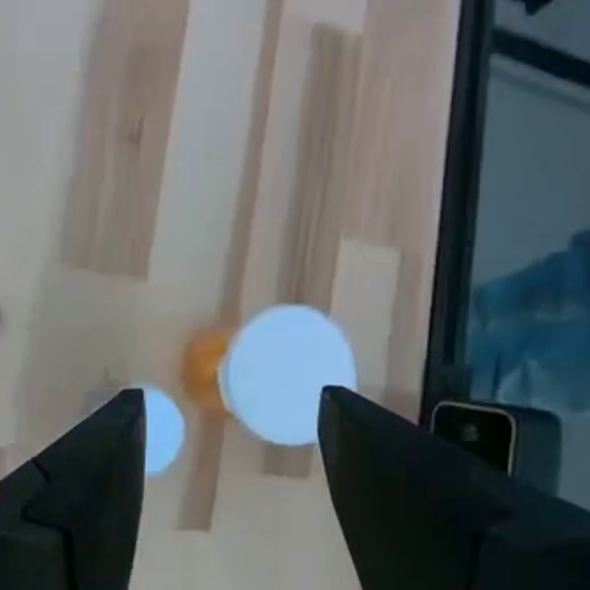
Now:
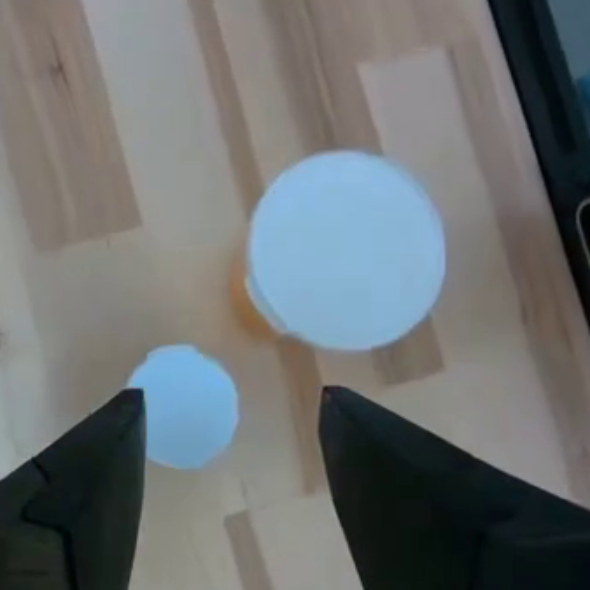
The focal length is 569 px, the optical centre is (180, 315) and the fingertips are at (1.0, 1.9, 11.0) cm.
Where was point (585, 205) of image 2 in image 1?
[442, 405]
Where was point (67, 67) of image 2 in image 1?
[142, 140]
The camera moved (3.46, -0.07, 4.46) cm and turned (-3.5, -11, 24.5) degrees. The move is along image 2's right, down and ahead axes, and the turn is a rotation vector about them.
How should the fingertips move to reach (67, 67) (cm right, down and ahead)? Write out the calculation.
Match in image 1: (142, 140)
Lens distortion: small
Without the rotation = (142, 140) rotated by (3.5, 11, -24.5) degrees = (171, 113)
Parallax in x = 171 - 67 = 104 px
Pixels from centre = 171 - 180 = -9 px
Depth = (focal length · move right - pixels from centre · move ahead) / parallax = (569 · 3.46 - (-9) · 4.46) / 104 = (1968.74 - (-40.14)) / 104 = 2008.88 / 104 = 19.3 cm
Right of the camera = (x - centre x) · depth / focal length = (67 - 180) · 19.3 / 569 = -3.8 cm
Down from the camera = (y - centre y) · depth / focal length = (67 - 315) · 19.3 / 569 = -8.4 cm
Offset = (right, down, depth) - fingertips = (-3.8, -8.4, 19.3) - (1.0, 1.9, 11.0) = (-4.8, -10.3, 8.3) cm
Between the fingers? no
